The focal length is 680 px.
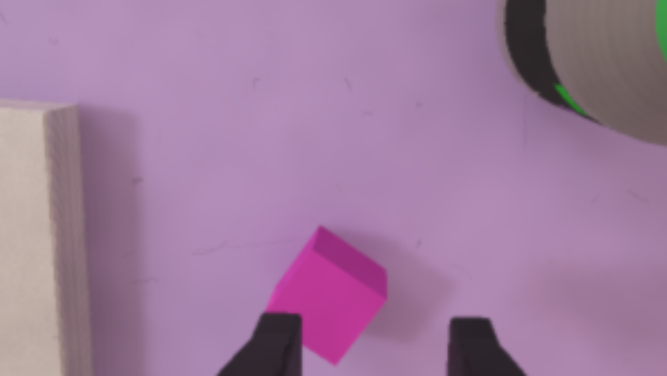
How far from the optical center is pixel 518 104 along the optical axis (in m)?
0.204

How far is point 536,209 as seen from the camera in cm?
21.1

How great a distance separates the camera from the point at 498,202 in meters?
0.211

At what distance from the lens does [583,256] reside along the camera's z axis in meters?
0.213

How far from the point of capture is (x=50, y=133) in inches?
7.72

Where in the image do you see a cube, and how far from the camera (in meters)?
(330, 294), 0.194 meters

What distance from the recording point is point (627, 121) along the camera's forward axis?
12.7 cm

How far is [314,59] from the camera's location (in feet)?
0.676
